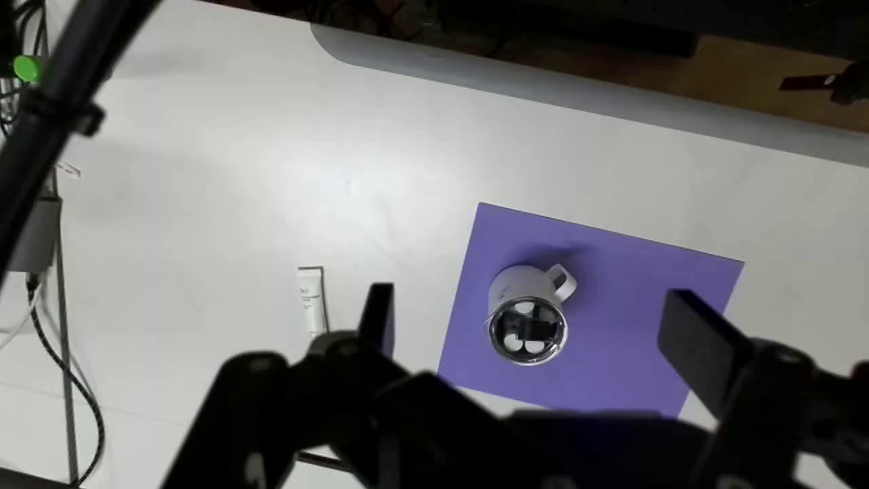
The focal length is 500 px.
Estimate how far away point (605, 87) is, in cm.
55.9
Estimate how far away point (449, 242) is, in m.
0.62
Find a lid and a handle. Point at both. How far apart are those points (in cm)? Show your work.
Lid: pixel (526, 324), depth ≈ 55.0 cm
Handle: pixel (559, 276), depth ≈ 57.9 cm
Offset across the image ≈ 6.8 cm
Depth offset = 57.9 − 55.0 = 2.9 cm
Total distance = √(offset across the image² + depth offset²) = √(6.8² + 2.9²) = 7.4 cm
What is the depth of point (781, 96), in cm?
144.6
